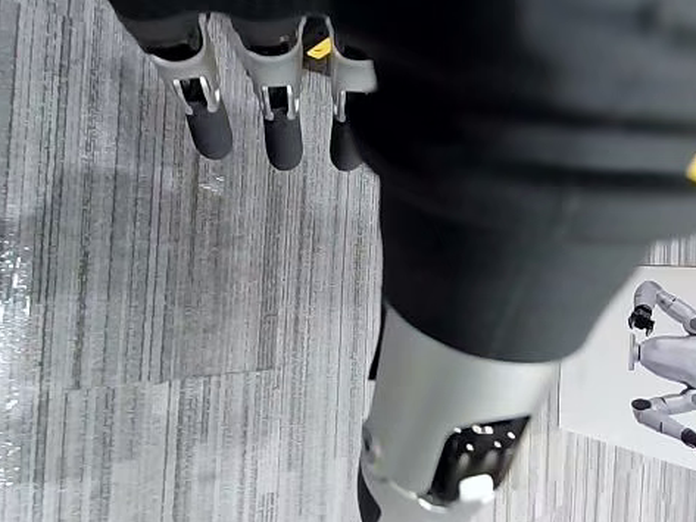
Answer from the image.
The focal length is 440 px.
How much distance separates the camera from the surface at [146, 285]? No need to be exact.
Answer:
I'd estimate 59 cm.
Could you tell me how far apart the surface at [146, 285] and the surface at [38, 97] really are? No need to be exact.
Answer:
The distance is about 26 cm.
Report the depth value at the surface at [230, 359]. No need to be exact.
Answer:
It's roughly 67 cm from the lens.
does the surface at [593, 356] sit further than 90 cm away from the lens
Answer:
yep
